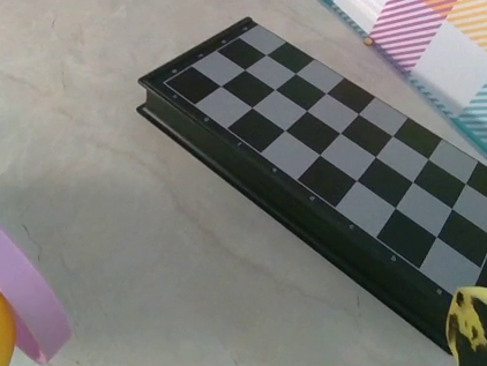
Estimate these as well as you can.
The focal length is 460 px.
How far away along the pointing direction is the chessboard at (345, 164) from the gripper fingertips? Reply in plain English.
Only counting the approach direction, the chessboard at (345, 164) is forward of the fingertip plane by 11.6 inches.
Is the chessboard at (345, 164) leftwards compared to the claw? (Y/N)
N
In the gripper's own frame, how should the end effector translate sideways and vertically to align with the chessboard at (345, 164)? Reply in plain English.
In gripper coordinates, pointing the fingers straight at the chessboard at (345, 164) calls for a shift of 4.2 inches to the right and 5.0 inches down.
